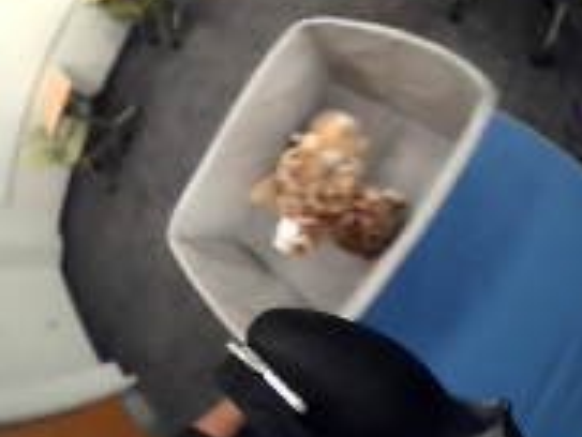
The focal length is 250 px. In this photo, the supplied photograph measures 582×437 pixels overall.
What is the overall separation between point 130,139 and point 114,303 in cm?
154.0

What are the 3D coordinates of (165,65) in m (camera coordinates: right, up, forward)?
(-1.070, 1.316, 1.712)

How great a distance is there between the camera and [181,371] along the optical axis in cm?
160.1

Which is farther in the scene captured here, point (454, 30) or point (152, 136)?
point (152, 136)

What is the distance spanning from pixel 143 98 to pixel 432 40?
225.9cm

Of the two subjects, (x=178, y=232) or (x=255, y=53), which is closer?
(x=178, y=232)

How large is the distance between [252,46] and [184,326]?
1971mm

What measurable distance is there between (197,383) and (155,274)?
0.86m

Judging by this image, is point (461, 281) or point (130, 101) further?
point (130, 101)

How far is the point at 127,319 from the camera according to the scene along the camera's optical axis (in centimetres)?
183.1

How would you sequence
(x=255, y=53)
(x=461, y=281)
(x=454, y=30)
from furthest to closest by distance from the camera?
(x=255, y=53), (x=454, y=30), (x=461, y=281)

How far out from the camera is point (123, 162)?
186.9 cm

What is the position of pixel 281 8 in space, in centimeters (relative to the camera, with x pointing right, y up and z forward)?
(-0.8, 140.8, 130.6)

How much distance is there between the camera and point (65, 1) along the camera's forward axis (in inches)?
44.14

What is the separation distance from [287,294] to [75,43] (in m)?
2.98

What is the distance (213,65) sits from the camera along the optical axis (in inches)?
59.17

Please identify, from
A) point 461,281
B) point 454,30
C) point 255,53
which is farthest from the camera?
point 255,53

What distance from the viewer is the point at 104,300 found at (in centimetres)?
197.5

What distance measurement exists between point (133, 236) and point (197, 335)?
0.95m

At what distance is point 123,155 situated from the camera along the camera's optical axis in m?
1.87

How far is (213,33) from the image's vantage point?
152.1 cm

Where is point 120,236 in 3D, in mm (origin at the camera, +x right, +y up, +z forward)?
(-1451, -213, 1865)

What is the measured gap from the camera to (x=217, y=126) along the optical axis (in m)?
1.48
